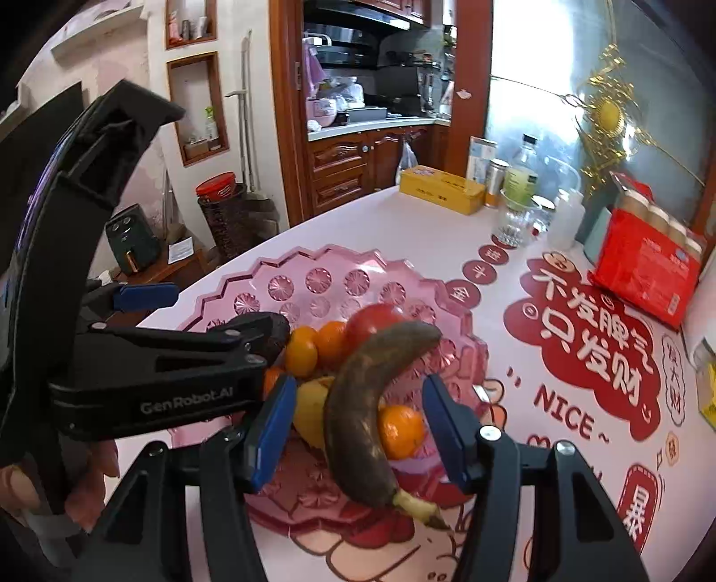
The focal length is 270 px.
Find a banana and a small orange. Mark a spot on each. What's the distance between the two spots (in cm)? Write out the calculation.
Banana: at (359, 463), depth: about 13.2 cm
Small orange: at (302, 352), depth: about 23.6 cm
Gap in the image plane: about 6.8 cm
Depth gap = 23.6 - 13.2 = 10.4 cm
Total distance = sqrt(gap in the image plane^2 + depth gap^2) = sqrt(6.8^2 + 10.4^2) = 12.4 cm
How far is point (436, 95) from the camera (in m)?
1.74
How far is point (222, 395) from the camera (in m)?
0.09
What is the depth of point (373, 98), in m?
1.54
